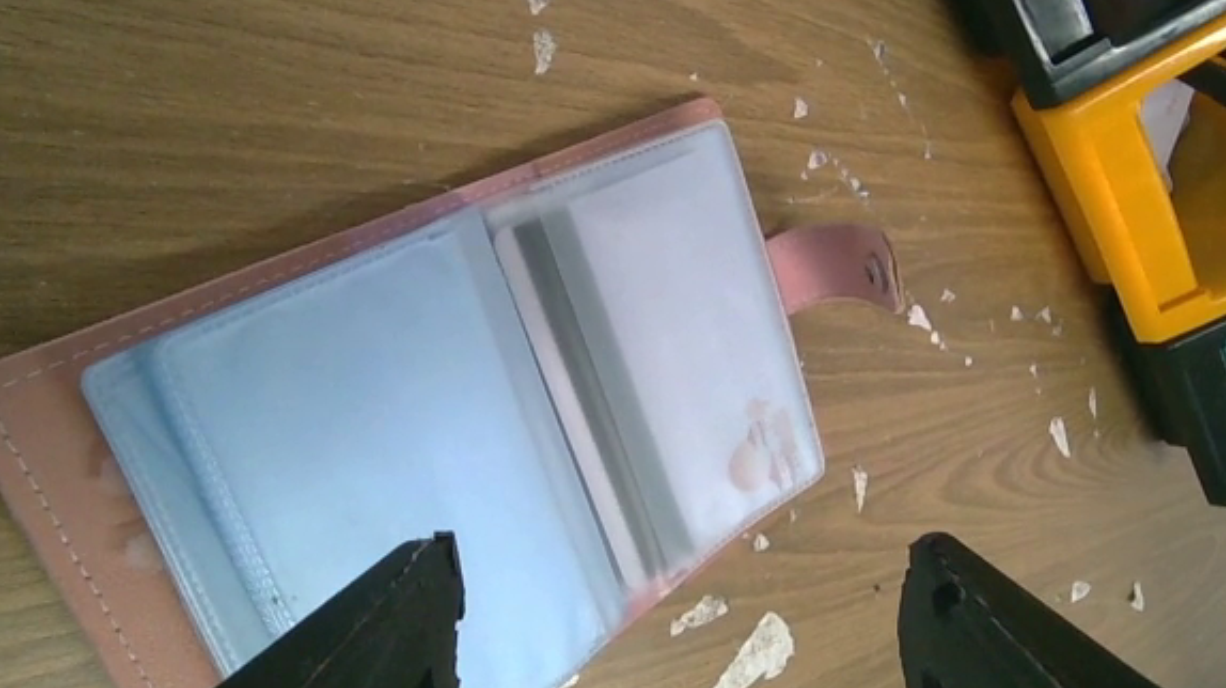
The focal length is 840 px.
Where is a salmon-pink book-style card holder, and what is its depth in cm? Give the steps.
Position in the image: (539, 364)
Endpoints: (81, 623), (795, 354)
Apparent size = sqrt((795 - 81)^2 + (623 - 354)^2) = 763 px
Physical size: about 15.1 cm
Distance = focal length * physical size / apparent size = 840 * 15.1 / 763 = 16.6 cm
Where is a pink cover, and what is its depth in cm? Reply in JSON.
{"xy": [60, 481], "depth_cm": 12.2}
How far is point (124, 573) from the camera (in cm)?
12.7
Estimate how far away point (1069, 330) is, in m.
0.348
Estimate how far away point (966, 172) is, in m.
0.294
